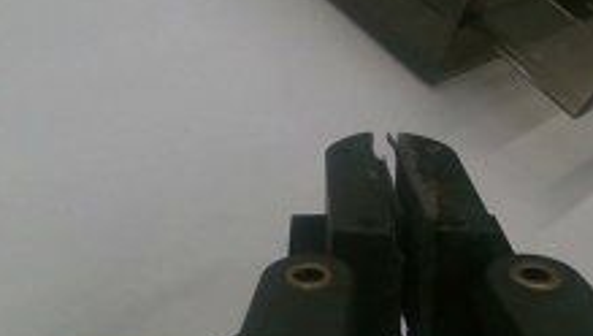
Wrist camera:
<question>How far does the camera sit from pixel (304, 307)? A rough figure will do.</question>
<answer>7 centimetres.</answer>
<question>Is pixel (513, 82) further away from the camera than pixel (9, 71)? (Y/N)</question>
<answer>Y.</answer>
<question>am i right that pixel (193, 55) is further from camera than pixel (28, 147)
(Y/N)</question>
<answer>Y.</answer>
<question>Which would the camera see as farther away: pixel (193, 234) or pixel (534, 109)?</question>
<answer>Pixel (534, 109).</answer>
